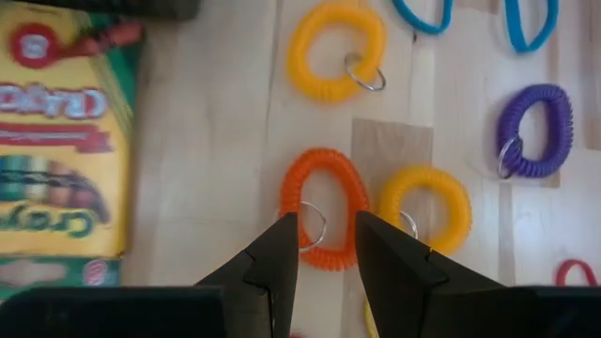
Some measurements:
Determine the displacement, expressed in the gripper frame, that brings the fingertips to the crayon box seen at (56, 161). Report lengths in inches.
left: 4.1, up: 0.8, forward: 0.5

